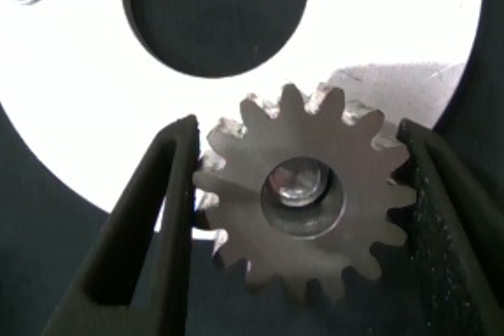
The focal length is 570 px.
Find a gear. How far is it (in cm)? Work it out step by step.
Pixel: (301, 196)
Edges: (300, 91), (308, 280)
Size in pixels = sqrt((308 - 300)^2 + (280 - 91)^2) = 189 px
Real size: about 3.6 cm
Depth = focal length * real size / size in pixels = 570 * 3.6 / 189 = 10.9 cm
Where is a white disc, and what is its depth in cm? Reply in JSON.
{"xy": [382, 39], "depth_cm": 14.8}
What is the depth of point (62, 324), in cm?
7.3
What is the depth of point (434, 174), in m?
0.10
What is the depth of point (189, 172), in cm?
10.5
